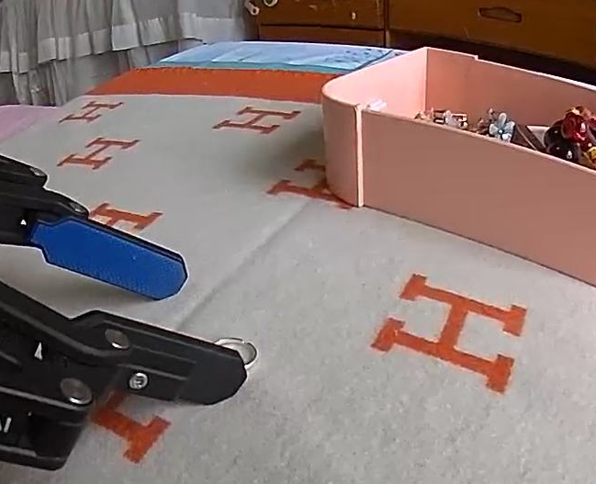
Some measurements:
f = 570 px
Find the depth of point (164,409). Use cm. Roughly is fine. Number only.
16
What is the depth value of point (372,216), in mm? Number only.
251
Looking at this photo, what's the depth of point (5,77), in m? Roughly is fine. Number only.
1.77
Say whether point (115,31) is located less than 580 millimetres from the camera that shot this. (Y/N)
N
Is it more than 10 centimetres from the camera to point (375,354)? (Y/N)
Y
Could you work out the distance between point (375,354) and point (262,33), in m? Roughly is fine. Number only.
1.32
